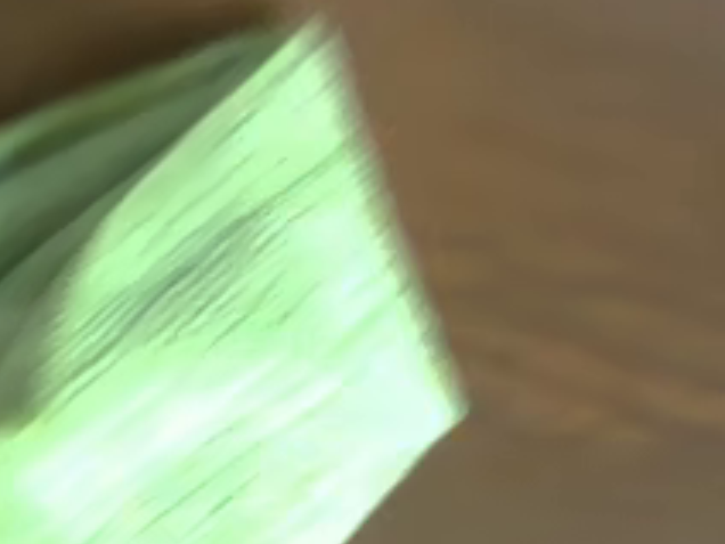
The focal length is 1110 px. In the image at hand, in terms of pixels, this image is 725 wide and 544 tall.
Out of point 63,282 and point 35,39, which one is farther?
point 35,39

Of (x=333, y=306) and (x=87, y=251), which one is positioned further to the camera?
(x=333, y=306)

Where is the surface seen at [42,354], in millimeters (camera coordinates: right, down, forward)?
(-62, 16, 210)

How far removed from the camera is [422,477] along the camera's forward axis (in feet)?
1.113

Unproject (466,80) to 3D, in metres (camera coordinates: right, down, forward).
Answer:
(0.031, -0.059, 0.365)

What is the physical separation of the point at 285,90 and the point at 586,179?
0.165m

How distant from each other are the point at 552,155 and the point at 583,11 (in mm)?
54

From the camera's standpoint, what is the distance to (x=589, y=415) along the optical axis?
395 mm

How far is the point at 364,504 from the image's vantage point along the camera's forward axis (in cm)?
28.0

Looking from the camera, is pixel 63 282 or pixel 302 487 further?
pixel 302 487

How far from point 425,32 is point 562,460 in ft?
0.487

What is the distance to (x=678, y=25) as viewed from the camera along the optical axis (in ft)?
1.460

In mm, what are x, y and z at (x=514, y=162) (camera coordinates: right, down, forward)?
(48, -35, 377)

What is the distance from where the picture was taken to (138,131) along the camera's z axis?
260 millimetres

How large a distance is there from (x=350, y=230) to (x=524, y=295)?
4.52 inches

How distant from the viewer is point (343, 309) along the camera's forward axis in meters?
0.274

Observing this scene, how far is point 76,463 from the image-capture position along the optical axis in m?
0.220

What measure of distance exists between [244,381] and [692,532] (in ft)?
0.822

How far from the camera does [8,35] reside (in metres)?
0.261

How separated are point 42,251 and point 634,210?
0.252 metres

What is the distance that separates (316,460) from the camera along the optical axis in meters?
0.268
